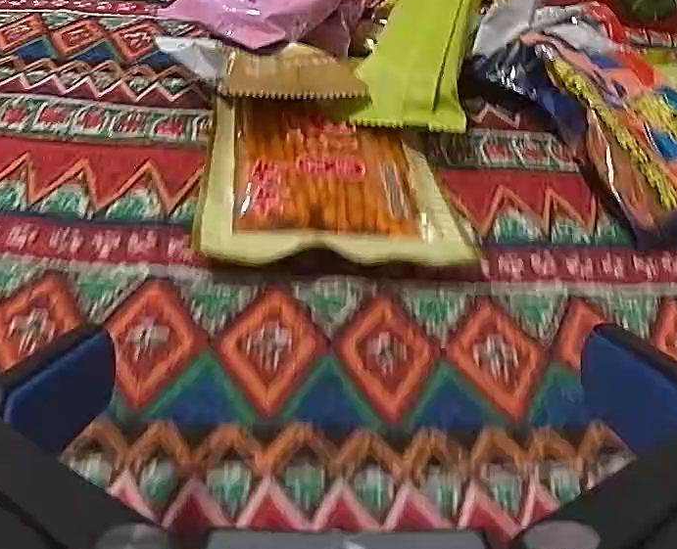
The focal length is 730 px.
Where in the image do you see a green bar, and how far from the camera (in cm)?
(425, 58), 30.7 cm

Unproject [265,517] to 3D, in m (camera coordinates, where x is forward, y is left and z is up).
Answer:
(0.175, 0.018, -0.061)

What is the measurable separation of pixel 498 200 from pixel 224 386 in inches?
5.49

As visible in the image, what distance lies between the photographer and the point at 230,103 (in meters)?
0.296

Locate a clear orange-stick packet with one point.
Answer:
(327, 185)

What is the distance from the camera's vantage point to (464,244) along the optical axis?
0.820 feet

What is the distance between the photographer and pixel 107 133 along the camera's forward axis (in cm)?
29.0

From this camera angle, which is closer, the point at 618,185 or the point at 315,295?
the point at 315,295

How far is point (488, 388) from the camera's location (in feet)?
0.700

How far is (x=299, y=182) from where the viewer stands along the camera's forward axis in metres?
0.262

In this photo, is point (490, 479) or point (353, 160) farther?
point (353, 160)

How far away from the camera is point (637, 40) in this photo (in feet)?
1.448

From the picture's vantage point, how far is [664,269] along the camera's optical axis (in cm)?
26.3

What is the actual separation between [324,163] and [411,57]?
73mm

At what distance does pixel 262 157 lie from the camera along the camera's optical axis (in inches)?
10.64

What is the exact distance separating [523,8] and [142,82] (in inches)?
7.38

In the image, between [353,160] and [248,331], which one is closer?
[248,331]

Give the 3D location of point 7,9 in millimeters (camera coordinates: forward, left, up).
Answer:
(377, 196, 148)

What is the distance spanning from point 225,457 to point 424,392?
6.0 cm

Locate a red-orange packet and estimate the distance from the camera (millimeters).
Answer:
[651,136], 295 millimeters
